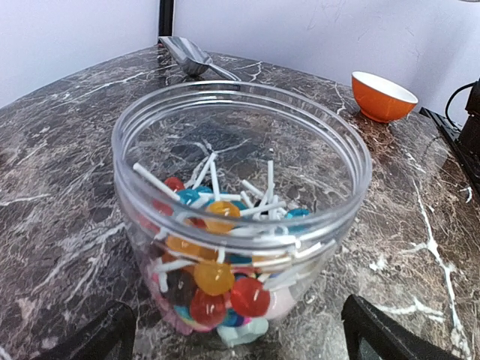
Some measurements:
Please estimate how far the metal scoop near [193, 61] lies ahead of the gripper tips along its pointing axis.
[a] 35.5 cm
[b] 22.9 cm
a
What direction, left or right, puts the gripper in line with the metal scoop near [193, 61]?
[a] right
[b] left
b
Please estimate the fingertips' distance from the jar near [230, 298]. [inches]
0.6 in
